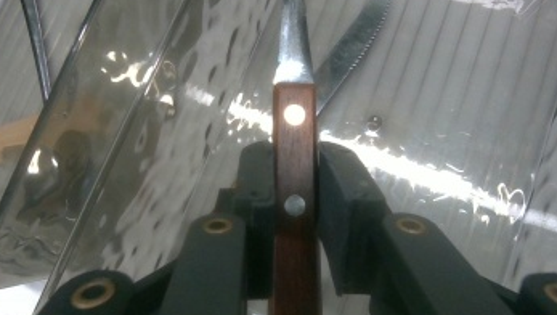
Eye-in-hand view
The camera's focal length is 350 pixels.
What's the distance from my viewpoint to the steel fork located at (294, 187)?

0.086 metres.

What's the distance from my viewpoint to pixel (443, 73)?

0.179 metres.

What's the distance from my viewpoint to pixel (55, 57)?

0.213 metres.

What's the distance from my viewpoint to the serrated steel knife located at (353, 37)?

0.188 metres.

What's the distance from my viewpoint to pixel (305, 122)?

0.087 metres.

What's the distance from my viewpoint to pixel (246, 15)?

0.170 metres.

